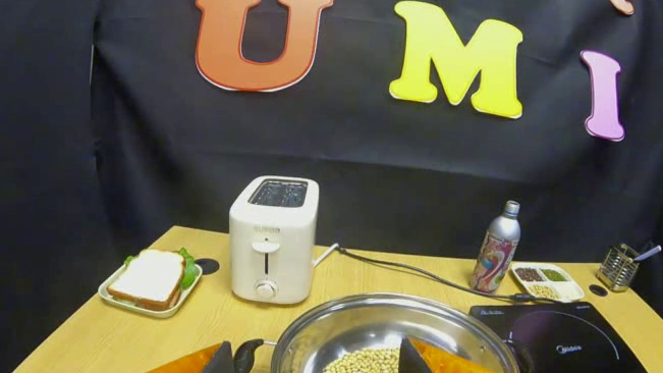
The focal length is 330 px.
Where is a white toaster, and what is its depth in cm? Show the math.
Location: (273, 237)
Edges: (229, 236), (314, 243)
Apparent span = √((314 − 229)² + (243 − 236)²) = 85 px
Real span ≈ 11.5 cm
Depth = focal length × real span ÷ apparent span = 330 × 11.5 ÷ 85 = 44.6 cm
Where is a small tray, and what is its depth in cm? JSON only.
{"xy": [159, 314], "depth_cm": 38.2}
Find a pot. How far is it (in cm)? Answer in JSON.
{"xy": [387, 372], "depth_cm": 33.6}
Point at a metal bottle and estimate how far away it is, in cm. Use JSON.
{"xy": [497, 248], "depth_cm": 49.0}
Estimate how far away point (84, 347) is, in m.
0.30
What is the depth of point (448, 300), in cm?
50.9
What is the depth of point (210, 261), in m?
0.55
